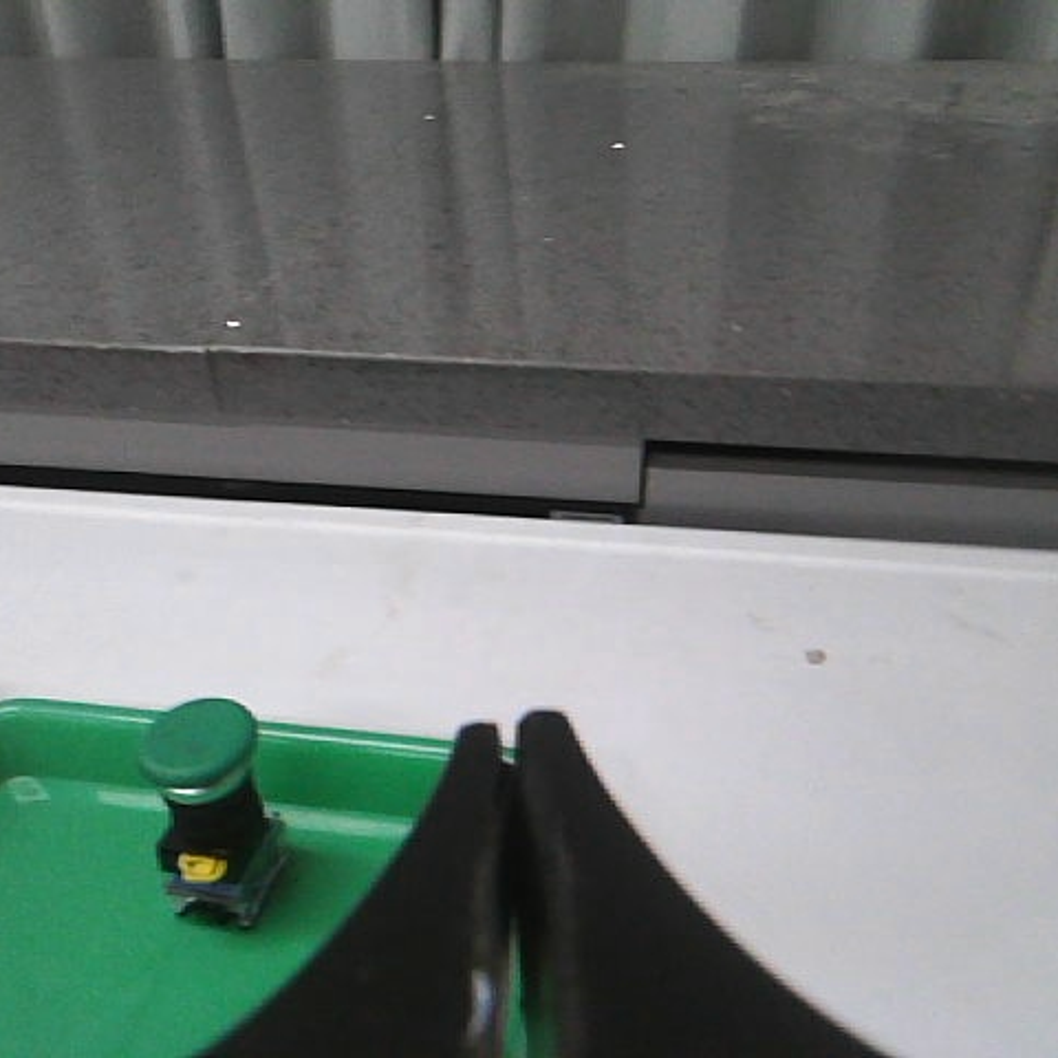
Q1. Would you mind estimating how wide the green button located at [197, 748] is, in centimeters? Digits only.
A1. 3.6

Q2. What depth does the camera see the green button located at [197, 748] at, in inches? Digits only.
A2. 13.8

